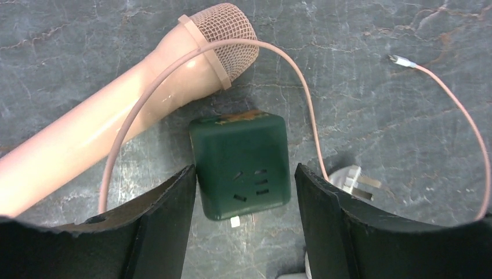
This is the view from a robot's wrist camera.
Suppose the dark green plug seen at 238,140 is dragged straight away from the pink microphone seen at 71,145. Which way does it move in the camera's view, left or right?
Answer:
right
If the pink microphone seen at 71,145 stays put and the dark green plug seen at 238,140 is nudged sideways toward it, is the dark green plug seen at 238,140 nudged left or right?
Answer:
left
